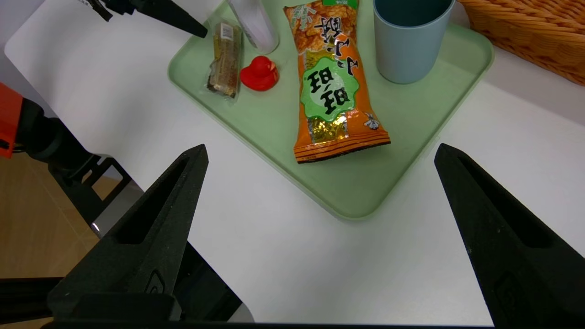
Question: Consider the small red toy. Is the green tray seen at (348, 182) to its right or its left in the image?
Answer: Right.

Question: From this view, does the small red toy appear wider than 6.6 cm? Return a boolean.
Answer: False

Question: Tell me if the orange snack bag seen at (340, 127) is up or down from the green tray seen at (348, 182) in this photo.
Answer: Up.

